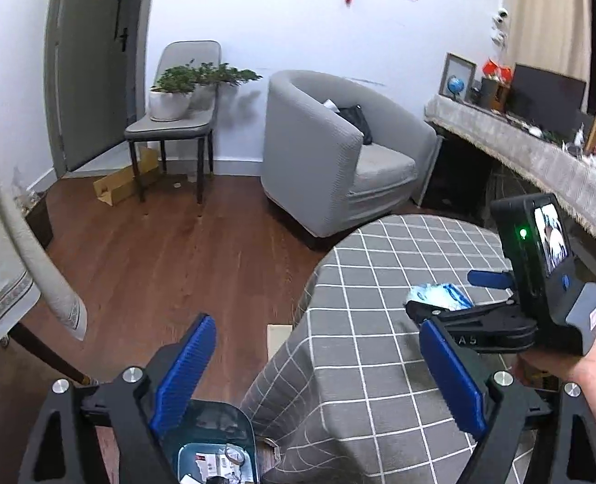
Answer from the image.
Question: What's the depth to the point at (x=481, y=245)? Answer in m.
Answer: 0.399 m

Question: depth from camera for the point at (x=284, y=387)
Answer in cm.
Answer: 28.7 cm

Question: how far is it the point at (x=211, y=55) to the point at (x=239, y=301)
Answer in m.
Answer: 1.230 m

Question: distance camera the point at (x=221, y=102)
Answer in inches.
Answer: 55.8 in

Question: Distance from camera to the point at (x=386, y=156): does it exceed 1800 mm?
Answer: no

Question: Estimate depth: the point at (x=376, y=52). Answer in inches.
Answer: 50.6 in

